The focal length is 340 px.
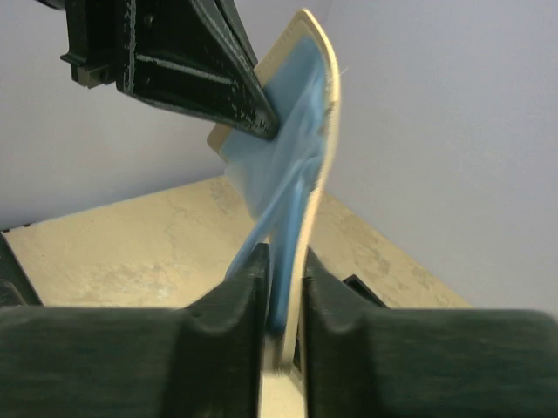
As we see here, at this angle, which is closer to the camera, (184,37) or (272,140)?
(184,37)

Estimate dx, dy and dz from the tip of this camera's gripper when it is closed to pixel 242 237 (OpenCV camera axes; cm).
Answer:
(-8.7, 3.4, 57.3)

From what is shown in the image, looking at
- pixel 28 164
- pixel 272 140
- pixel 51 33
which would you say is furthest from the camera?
pixel 28 164

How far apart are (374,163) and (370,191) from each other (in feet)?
0.243

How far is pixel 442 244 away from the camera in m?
0.801

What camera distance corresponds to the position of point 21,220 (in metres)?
0.590

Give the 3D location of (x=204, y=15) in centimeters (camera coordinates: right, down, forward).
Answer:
(-3.7, -9.2, 15.7)

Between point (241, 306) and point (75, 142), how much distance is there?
61.7 centimetres

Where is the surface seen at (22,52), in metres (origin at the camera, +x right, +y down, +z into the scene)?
(-0.349, -0.214, 0.450)

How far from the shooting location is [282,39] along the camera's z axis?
0.541 feet

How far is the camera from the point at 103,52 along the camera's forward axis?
6.57 inches

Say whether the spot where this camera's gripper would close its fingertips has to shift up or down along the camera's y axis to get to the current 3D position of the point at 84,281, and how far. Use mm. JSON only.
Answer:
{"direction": "down", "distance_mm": 91}

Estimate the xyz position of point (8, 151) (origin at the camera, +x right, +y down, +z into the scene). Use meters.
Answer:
(-0.421, -0.094, 0.515)

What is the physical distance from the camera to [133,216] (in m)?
0.668

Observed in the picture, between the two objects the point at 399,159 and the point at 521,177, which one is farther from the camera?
the point at 399,159

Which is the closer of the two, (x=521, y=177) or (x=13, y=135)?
(x=13, y=135)

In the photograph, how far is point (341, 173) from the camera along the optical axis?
931 millimetres

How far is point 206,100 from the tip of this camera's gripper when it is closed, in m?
0.095

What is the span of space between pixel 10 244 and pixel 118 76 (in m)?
0.523

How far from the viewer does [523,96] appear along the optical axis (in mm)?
620

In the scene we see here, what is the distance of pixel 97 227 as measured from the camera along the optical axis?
619mm

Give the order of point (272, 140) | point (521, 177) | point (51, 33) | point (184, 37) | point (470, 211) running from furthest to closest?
point (470, 211) → point (521, 177) → point (51, 33) → point (272, 140) → point (184, 37)

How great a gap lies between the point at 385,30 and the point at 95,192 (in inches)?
27.41

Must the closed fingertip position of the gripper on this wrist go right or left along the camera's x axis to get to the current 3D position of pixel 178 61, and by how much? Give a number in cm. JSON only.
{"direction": "left", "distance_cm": 5.3}

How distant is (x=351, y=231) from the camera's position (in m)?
0.862

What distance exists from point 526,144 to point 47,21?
2.634 feet

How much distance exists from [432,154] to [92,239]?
2.322ft
